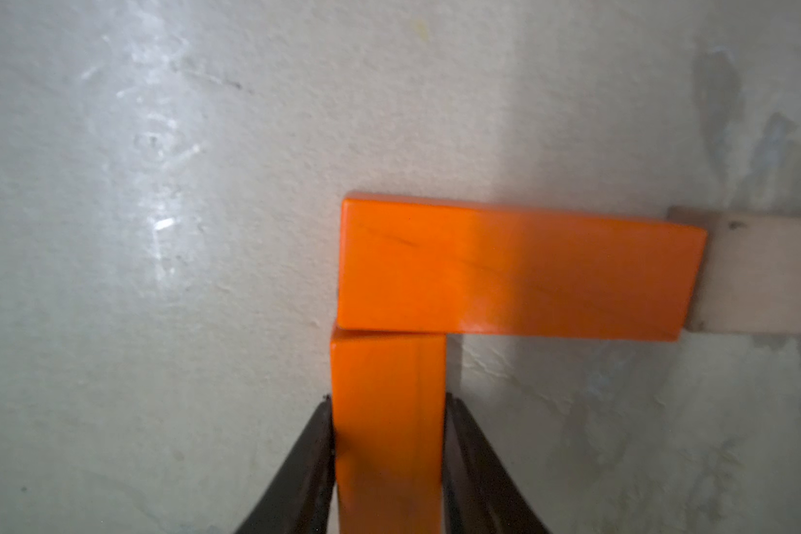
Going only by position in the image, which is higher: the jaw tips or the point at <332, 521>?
The jaw tips.
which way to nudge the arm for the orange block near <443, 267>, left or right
Right.
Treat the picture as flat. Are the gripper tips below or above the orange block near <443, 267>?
Below.
